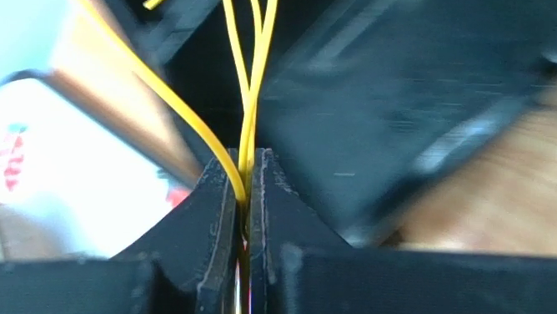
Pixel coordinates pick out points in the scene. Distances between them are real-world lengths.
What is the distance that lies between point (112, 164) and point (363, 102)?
0.571 feet

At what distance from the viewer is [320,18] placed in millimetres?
274

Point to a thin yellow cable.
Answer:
(246, 154)

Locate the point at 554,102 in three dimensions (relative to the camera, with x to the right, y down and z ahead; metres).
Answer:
(0.109, -0.022, 0.219)

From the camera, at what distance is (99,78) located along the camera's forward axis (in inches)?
14.38

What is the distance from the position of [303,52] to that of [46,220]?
227 millimetres

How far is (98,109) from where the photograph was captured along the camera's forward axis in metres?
0.362

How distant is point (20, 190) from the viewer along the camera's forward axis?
0.394 meters

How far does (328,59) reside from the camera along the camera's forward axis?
0.892 ft

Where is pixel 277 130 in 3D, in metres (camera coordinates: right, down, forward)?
(-0.001, -0.014, 0.284)

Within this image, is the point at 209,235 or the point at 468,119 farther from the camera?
the point at 468,119

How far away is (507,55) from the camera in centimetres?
22.8

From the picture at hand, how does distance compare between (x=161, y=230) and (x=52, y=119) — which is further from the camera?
(x=52, y=119)

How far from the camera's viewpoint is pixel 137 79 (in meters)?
0.345

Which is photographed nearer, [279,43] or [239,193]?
[239,193]

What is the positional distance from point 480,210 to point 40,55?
13.27 inches

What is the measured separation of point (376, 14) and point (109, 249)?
0.716 ft

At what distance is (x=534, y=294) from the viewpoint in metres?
0.034
